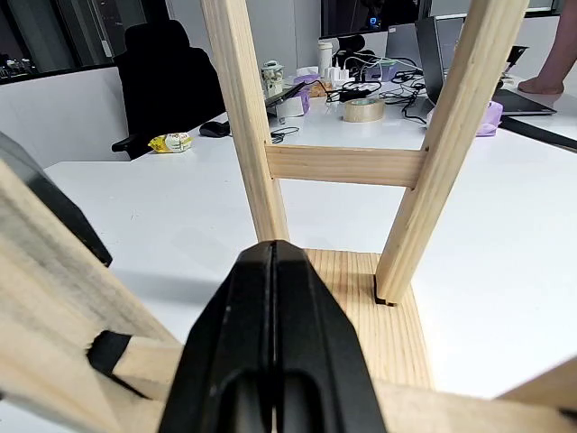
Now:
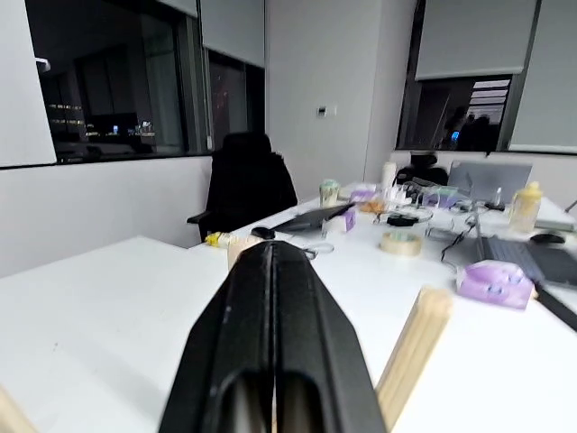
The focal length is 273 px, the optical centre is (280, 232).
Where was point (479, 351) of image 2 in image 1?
[470, 168]
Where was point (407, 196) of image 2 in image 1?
[350, 75]
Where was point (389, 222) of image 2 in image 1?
[342, 97]
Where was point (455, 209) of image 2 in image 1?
[397, 80]
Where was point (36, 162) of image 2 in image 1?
out of view
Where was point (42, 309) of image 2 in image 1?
out of view
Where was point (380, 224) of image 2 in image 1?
[333, 101]
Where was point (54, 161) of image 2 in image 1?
out of view
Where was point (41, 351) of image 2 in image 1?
out of view
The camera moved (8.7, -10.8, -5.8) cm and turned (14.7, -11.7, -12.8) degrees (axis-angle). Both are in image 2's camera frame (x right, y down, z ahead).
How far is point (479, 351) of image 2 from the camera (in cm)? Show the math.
Same point in image 1: (470, 168)
Lens distortion: small
Corrected for the turn = (470, 168) rotated by (-14.7, 11.7, 12.8) degrees = (569, 292)
Shift in x = 569 - 479 = 90 px
Pixels from centre = 569 - 280 = 289 px
Depth = (focal length * move right - pixels from centre * move ahead) / shift = (273 * 8.7 - 289 * (-5.8)) / 90 = (2375.1 - (-1676.2)) / 90 = 4051.3 / 90 = 45.0 cm
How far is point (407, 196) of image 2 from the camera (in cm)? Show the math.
Same point in image 1: (350, 75)
Lens distortion: small
Corrected for the turn = (350, 75) rotated by (-14.7, 11.7, 12.8) degrees = (429, 173)
Shift in y = 173 - 196 = -23 px
Pixels from centre = 173 - 232 = -59 px
Depth = (focal length * move down - pixels from centre * move ahead) / shift = (273 * (-10.8) - (-59) * (-5.8)) / (-23) = (-2948.4 - 342.2) / (-23) = -3290.6 / (-23) = 143.1 cm
